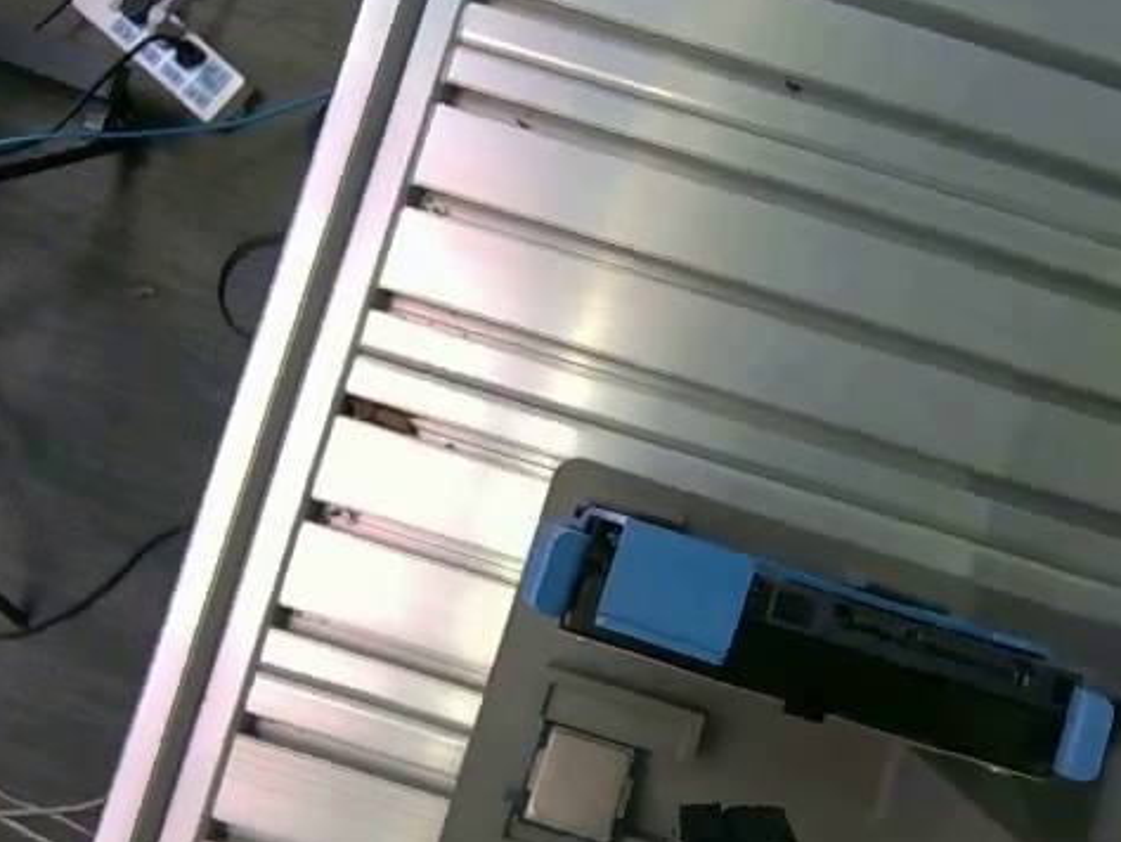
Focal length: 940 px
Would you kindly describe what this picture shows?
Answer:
A ribbed metal table seen from above holds a grey tray with a blue and black device and a square silvery chip, while cables and a power strip lie on the dark floor beside it.
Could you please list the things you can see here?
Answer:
I can see a ribbed metal table, a grey tray, a blue and black device, a square silvery chip, a power strip and some cables.
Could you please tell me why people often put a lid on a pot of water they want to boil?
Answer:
A lid keeps the heat in, so the water boils faster.
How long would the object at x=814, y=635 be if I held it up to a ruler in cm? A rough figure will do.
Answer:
11 centimetres.
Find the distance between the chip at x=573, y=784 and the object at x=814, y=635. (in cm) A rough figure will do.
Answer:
16 centimetres.
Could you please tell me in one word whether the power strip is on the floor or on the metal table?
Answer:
Floor
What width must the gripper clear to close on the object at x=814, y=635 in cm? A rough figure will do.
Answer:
3 centimetres.
